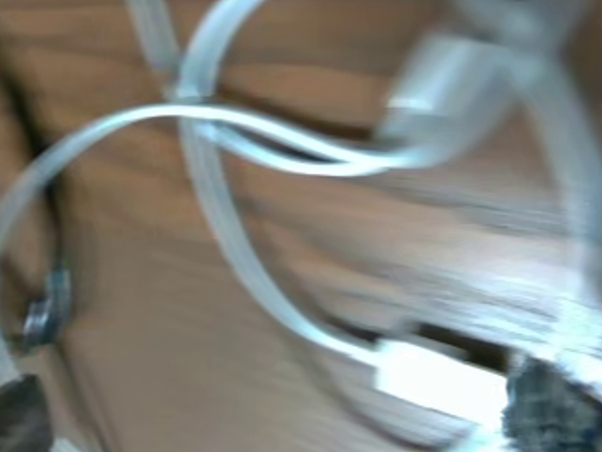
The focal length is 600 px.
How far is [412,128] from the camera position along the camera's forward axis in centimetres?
12.2

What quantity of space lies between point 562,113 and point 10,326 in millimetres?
247

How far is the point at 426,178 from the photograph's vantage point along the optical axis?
0.12m

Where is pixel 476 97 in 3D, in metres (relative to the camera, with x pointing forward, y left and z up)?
(0.112, -0.032, 0.024)

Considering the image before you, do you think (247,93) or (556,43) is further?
(247,93)

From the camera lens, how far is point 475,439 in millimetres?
133

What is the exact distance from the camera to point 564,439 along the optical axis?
0.08 meters

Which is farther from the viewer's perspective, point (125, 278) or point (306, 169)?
point (125, 278)

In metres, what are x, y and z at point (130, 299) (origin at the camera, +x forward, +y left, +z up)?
(0.200, 0.057, -0.025)

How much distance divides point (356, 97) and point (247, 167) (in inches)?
1.46

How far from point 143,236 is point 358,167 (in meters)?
0.08

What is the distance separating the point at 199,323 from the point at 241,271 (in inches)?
1.13

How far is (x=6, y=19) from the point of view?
0.653 ft

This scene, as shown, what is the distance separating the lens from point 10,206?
0.767ft

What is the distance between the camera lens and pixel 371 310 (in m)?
0.14

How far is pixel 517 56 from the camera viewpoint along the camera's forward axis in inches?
4.17

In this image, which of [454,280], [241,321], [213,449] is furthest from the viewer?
[213,449]
